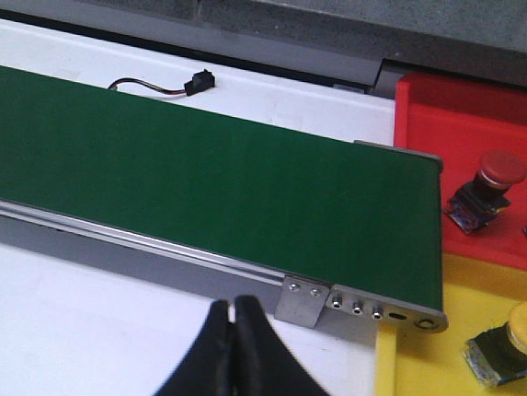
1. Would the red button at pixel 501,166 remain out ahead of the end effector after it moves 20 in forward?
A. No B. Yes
A.
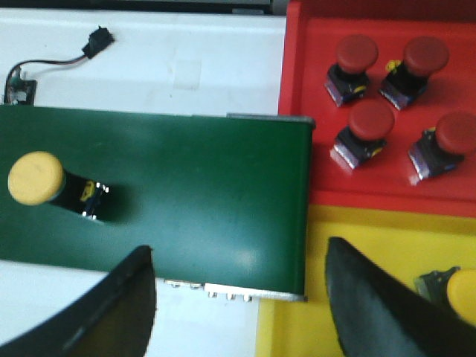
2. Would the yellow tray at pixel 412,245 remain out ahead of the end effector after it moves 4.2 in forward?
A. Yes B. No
A.
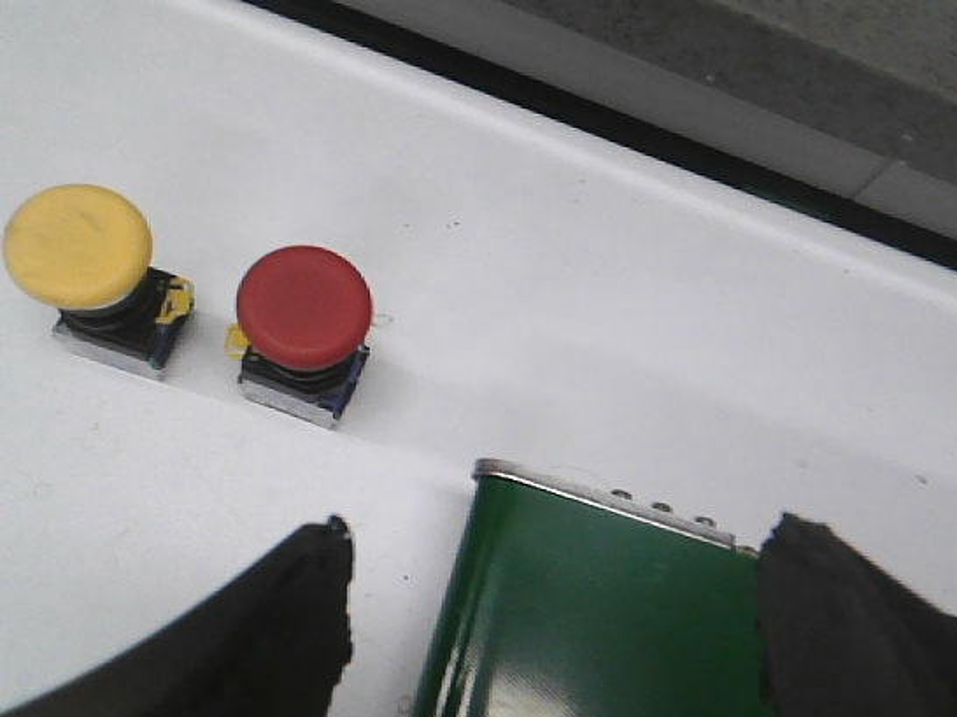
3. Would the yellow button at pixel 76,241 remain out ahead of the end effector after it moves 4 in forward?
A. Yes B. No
A.
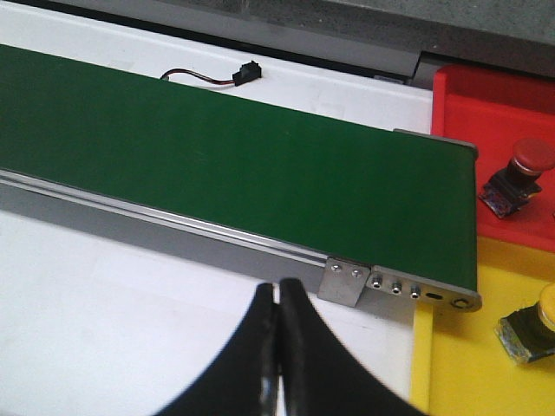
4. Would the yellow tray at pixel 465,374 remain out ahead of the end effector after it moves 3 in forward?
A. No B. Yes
B.
